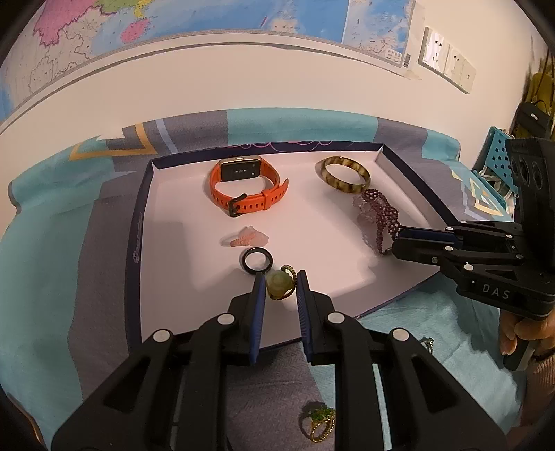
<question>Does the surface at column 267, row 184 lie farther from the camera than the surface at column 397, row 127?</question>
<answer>no</answer>
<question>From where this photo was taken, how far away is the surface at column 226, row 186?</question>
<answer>0.204 metres</answer>
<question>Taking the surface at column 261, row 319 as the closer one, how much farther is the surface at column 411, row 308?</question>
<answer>0.049 metres</answer>
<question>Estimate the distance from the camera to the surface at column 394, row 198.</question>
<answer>0.229 metres</answer>
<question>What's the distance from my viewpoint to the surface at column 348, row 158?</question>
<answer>0.261 metres</answer>
